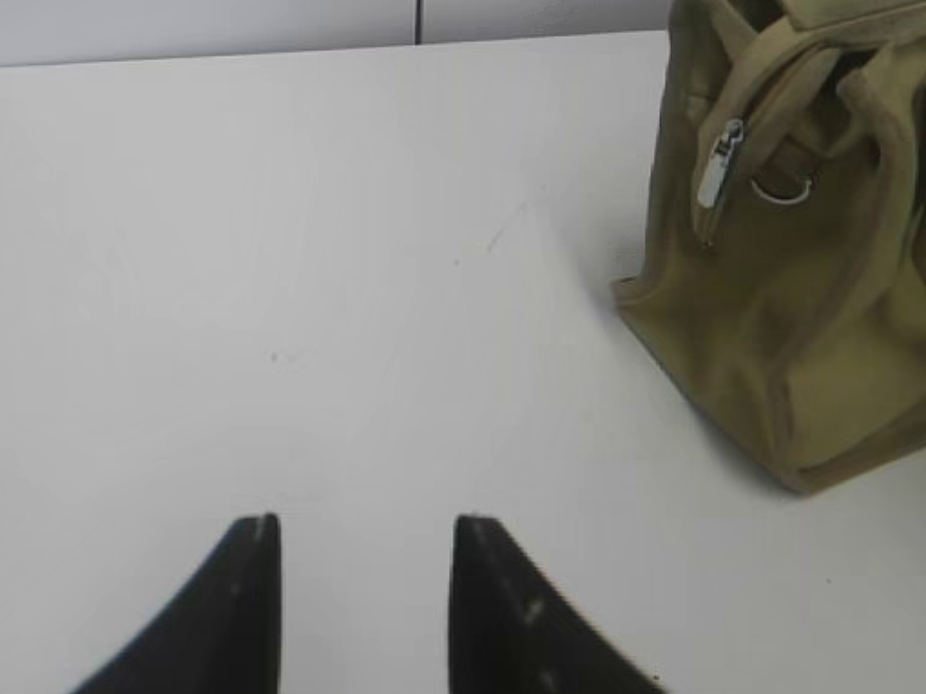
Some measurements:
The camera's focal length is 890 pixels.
1. Does pointing the jaws straight at the zipper at (781, 91) require an upward or a downward shift in the gripper camera image?
Up.
2. i need the depth for the bag at (800, 211)
366 mm.
3. If you want to line up with the bag at (800, 211), is it a left or a right move?
Right.
4. The zipper at (781, 91) sideways from the fingers: how far?
159 mm right.
5. Forward gap along the gripper's pointing direction between gripper tips and the zipper at (781, 91)?
251 mm.
